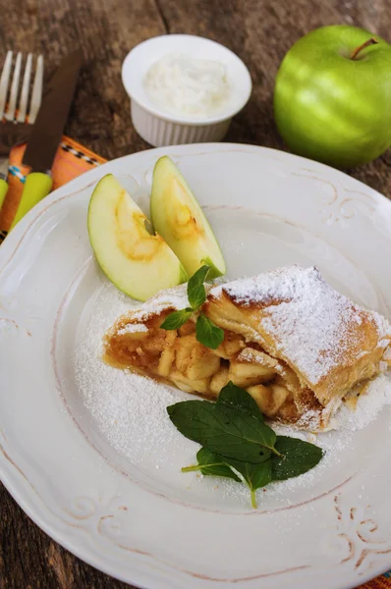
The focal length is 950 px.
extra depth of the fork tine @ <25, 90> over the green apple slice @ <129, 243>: 3.1 in
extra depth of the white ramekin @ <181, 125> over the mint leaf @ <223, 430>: 4.6 in
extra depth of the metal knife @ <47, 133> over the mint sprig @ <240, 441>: 4.9 in
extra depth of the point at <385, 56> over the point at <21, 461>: 5.4 in
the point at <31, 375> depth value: 18.5 in
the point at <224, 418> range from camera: 18.3 in
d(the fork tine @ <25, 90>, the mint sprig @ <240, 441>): 10.9 in
